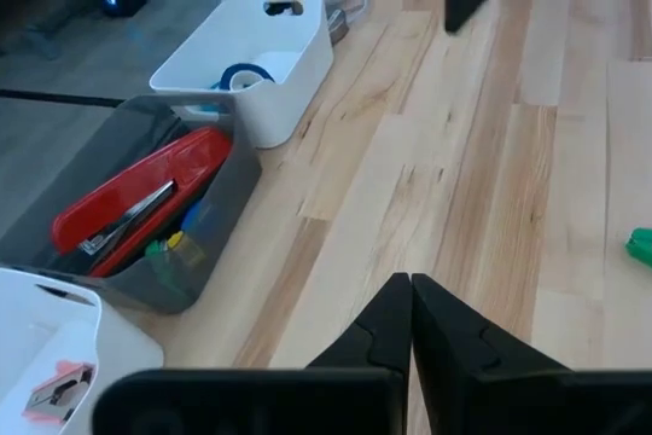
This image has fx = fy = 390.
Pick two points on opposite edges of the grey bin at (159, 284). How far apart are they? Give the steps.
Actual size ≈ 15.6 cm
Edge pixels: (74, 158), (228, 235)
Size in pixels = √((228 − 74)² + (235 − 158)²) = 172 px
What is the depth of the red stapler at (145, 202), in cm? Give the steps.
Actual size ≈ 5.7 cm
Edge pixels: (124, 172), (163, 227)
Size in pixels = √((163 − 124)² + (227 − 172)²) = 67 px
Distance from the camera = focal length × actual size ÷ size in pixels = 390 × 5.7 ÷ 67 = 33.2 cm
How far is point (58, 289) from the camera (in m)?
0.265
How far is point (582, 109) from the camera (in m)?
0.378
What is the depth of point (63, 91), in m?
2.448
